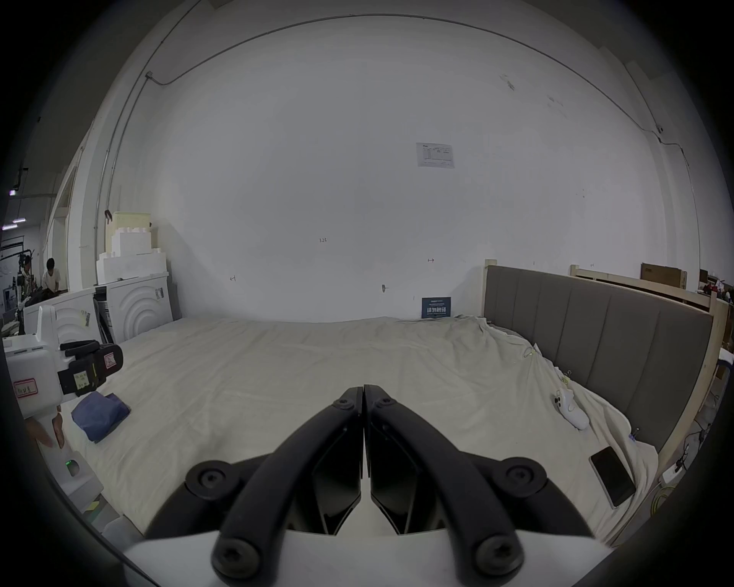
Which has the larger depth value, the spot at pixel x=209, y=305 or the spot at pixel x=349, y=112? spot at pixel x=209, y=305
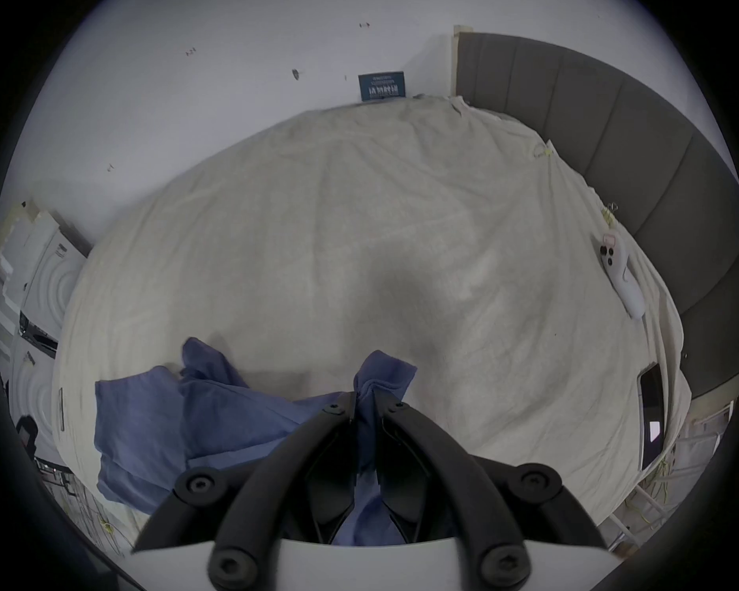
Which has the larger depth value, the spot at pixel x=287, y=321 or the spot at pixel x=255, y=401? spot at pixel x=287, y=321
